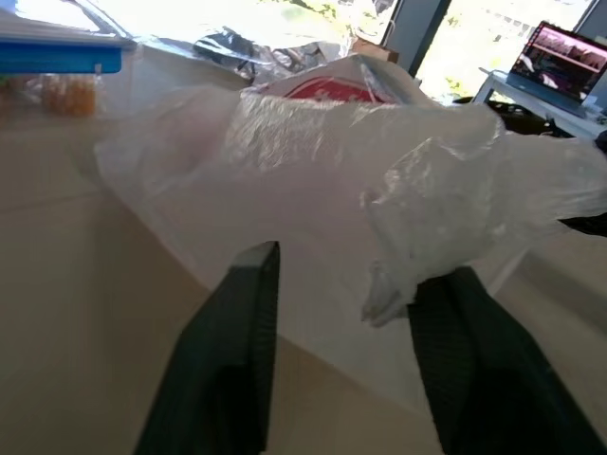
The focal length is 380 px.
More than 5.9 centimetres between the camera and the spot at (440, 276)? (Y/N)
Y
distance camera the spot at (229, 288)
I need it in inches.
2.9 inches or so.
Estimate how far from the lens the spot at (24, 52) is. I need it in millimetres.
239 millimetres or so.
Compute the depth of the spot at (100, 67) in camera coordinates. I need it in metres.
I'd say 0.280 metres.
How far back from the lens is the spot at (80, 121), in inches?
About 12.3 inches.
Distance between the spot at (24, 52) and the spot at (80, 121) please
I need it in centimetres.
I get 7.8 centimetres.
